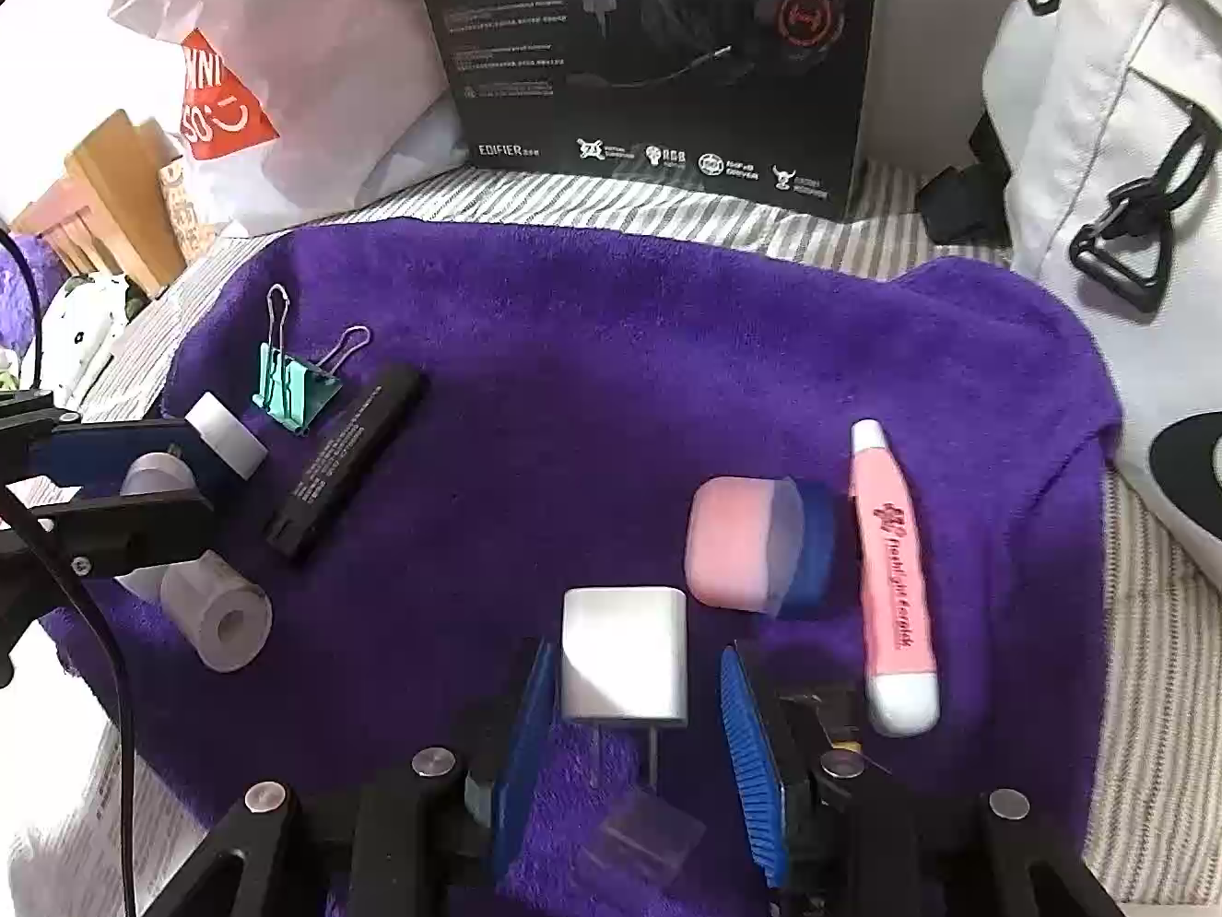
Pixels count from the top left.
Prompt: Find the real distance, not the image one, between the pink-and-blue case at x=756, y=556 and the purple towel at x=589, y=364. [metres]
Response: 0.092 m

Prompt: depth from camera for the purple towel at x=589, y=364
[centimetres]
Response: 18.5 cm

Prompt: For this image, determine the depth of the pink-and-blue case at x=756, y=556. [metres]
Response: 0.129 m

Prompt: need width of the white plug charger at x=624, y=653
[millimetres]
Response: 26 mm

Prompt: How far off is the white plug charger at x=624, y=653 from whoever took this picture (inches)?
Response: 4.5 in

